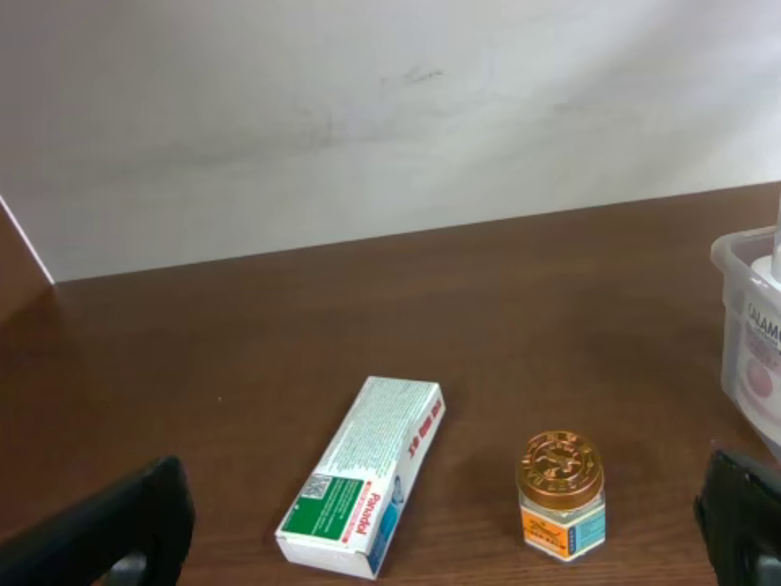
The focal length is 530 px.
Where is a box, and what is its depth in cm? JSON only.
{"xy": [363, 472], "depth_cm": 28.4}
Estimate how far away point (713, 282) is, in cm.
44.1
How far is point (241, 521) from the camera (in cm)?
30.5
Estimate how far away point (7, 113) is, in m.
0.583
